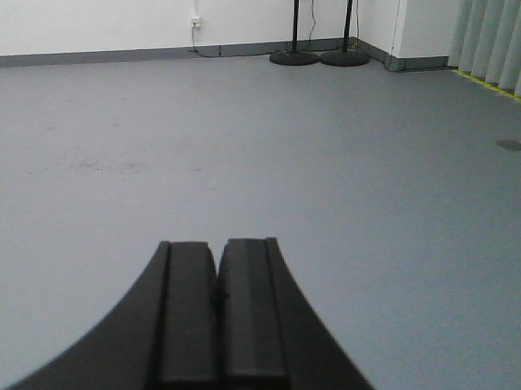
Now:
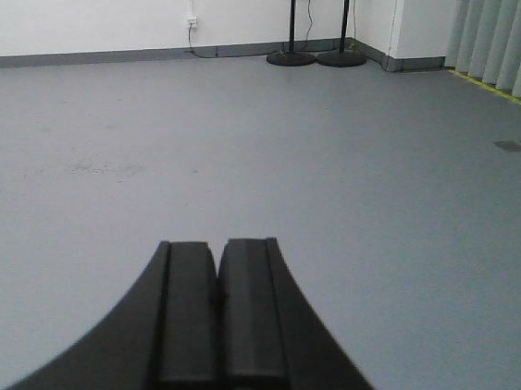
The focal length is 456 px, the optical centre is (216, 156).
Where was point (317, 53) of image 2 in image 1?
[320, 52]
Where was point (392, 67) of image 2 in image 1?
[395, 67]
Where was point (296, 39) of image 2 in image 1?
[299, 38]
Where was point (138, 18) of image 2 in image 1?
[142, 18]
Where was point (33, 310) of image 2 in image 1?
[38, 305]
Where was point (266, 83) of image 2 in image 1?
[269, 83]
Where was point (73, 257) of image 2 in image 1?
[77, 254]
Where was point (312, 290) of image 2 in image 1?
[313, 288]
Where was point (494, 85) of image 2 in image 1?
[497, 85]
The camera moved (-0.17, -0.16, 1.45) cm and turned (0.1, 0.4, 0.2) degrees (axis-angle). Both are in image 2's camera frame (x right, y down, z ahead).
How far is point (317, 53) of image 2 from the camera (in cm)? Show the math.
Match in image 1: (320, 52)
Lens distortion: small
Without the rotation = (320, 52) rotated by (-0.1, -0.4, -0.2) degrees = (316, 53)
Parallax in x = 316 - 317 = -1 px, too small to triangulate
Depth ≈ 371.9 cm
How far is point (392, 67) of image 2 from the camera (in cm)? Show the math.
Match in image 1: (395, 67)
Lens distortion: small
Without the rotation = (395, 67) rotated by (-0.1, -0.4, -0.2) degrees = (391, 67)
Parallax in x = 391 - 392 = -1 px, too small to triangulate
Depth ≈ 325.7 cm
